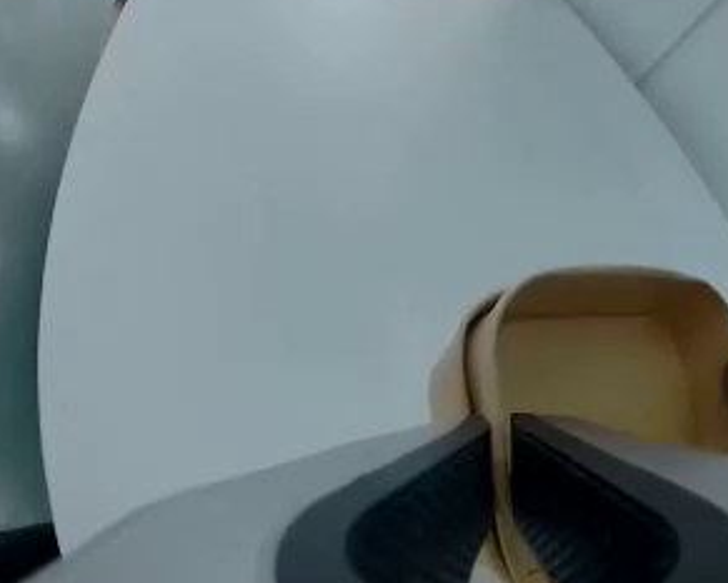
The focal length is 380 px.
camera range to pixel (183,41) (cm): 21.7
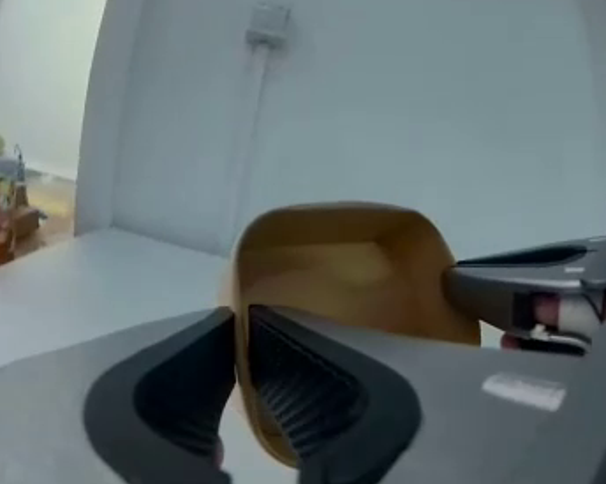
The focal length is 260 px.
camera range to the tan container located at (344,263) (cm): 18.3
